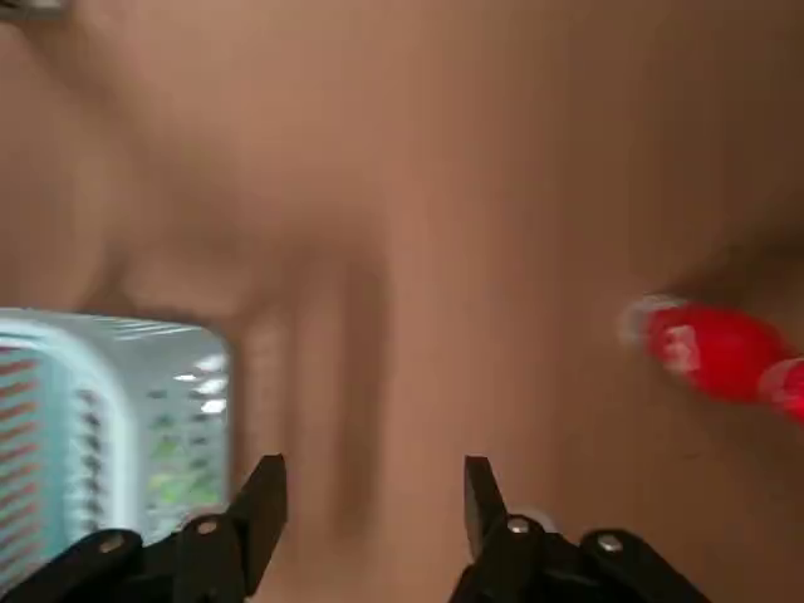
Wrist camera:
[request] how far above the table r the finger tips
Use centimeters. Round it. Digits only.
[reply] 26
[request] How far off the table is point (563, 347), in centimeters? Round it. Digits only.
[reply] 0
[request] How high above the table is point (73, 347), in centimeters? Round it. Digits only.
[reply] 18
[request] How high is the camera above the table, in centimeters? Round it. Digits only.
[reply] 40
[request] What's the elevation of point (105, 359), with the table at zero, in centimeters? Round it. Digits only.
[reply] 18
